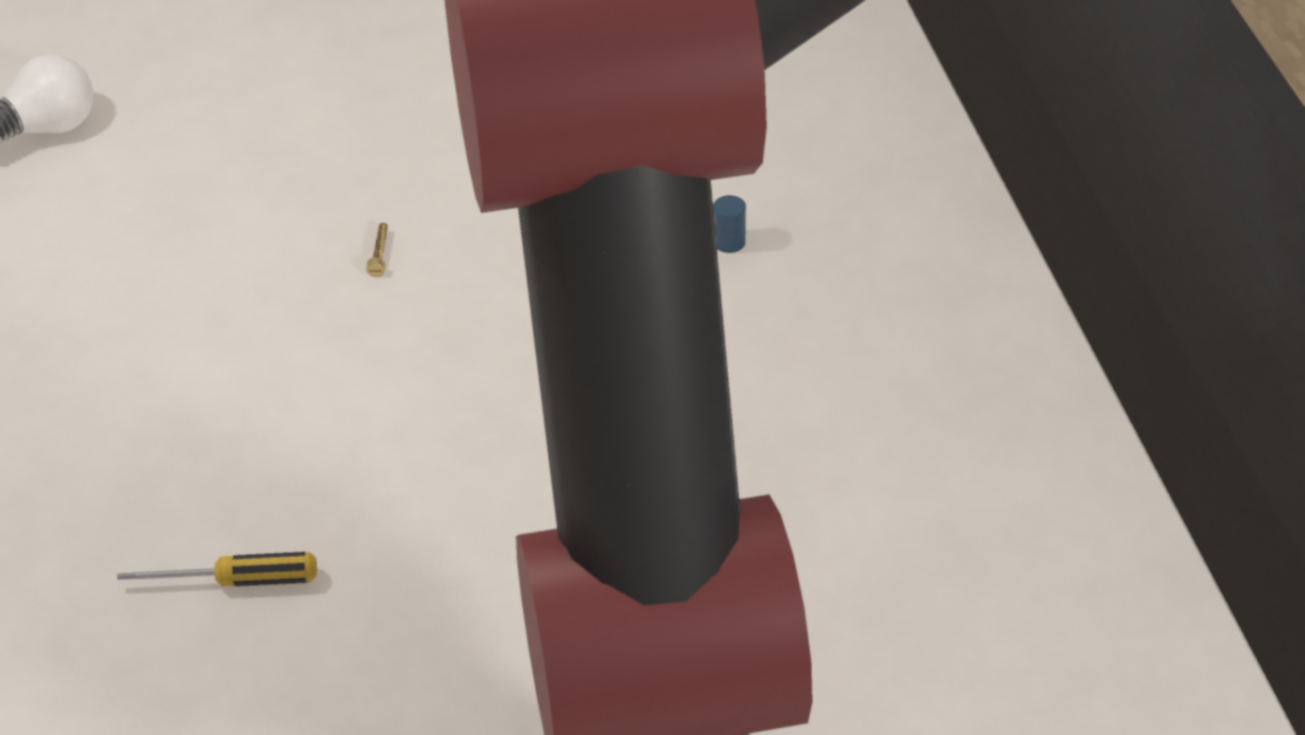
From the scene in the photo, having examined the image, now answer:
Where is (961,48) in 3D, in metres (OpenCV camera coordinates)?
(0.241, -0.249, 1.831)

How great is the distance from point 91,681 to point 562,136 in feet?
1.643

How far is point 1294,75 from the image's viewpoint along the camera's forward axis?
2.690 meters

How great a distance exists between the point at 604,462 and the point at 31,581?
465 millimetres

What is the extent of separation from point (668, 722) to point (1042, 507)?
39.3 cm

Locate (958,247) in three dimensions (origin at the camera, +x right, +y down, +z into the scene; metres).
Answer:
(0.188, -0.073, 1.440)

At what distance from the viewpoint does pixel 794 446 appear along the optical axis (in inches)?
52.19

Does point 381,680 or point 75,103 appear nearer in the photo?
point 381,680

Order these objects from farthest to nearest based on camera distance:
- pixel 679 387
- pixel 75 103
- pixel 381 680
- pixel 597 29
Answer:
1. pixel 75 103
2. pixel 381 680
3. pixel 679 387
4. pixel 597 29

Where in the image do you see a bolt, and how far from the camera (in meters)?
(377, 260), 1.425 meters

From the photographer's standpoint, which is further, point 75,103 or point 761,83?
point 75,103

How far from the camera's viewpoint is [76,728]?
1197 mm

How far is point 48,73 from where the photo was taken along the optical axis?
59.02 inches

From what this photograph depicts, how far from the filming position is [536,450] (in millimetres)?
1327

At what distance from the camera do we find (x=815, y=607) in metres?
1.243

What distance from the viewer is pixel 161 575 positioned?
49.38 inches

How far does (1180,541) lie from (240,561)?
506 mm

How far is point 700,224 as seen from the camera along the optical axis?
0.913 metres
